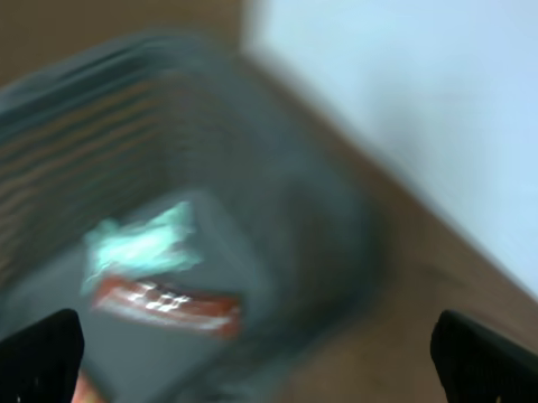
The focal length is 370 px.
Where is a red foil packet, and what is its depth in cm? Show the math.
Position in the image: (142, 301)
Endpoints: (96, 293), (240, 320)
Size in the image = √((240 - 96)² + (320 - 293)²) = 147 px
Actual size ≈ 18.7 cm
Depth = focal length · actual size / size in the image = 370 · 18.7 / 147 = 47.1 cm
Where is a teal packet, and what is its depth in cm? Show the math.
Position in the image: (135, 251)
Endpoints: (89, 257), (189, 234)
Size in the image = √((189 - 89)² + (257 - 234)²) = 103 px
Actual size ≈ 13.4 cm
Depth = focal length · actual size / size in the image = 370 · 13.4 / 103 = 48.1 cm
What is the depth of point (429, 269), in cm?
55.1
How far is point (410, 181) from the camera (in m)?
0.609
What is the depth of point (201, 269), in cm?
48.5
